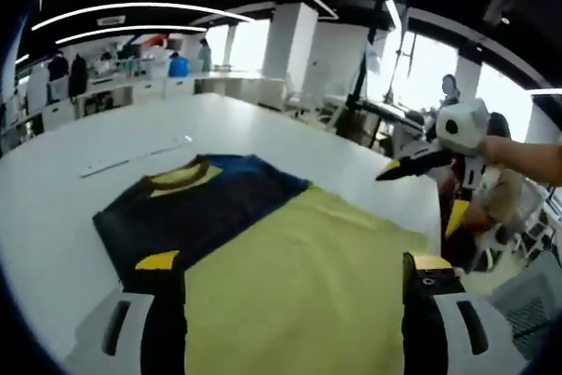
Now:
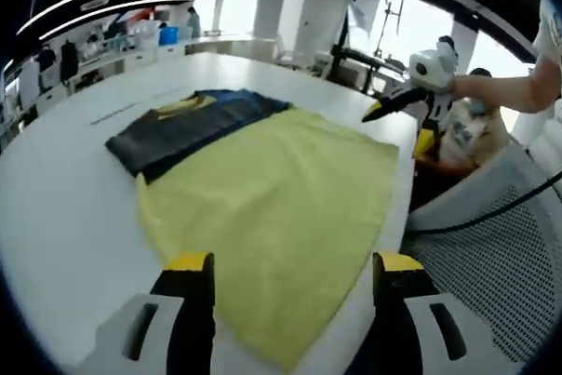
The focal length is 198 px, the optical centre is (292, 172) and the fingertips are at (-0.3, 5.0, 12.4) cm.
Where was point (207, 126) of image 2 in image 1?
[211, 218]
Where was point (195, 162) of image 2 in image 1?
[199, 278]
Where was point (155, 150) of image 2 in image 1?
[149, 247]
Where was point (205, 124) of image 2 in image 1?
[209, 215]
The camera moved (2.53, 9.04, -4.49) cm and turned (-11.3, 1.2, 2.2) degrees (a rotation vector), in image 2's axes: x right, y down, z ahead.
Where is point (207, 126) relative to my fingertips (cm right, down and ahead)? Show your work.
Match in image 1: (211, 218)
Lens distortion: too large to triangulate
Estimated depth ≈ 28.7 cm
Right of the camera ≈ -13.5 cm
Down from the camera ≈ -7.4 cm
From the fingertips = (right, down, depth) - fingertips = (-13.5, -7.4, 28.7) - (-0.3, 5.0, 12.4) = (-13.2, -12.4, 16.3) cm
Between the fingers? no
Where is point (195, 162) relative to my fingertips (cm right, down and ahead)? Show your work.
Match in image 1: (199, 278)
Lens distortion: too large to triangulate
Estimated depth ≈ 22.6 cm
Right of the camera ≈ -12.0 cm
Down from the camera ≈ -1.3 cm
From the fingertips = (right, down, depth) - fingertips = (-12.0, -1.3, 22.6) - (-0.3, 5.0, 12.4) = (-11.7, -6.3, 10.2) cm
Between the fingers? no
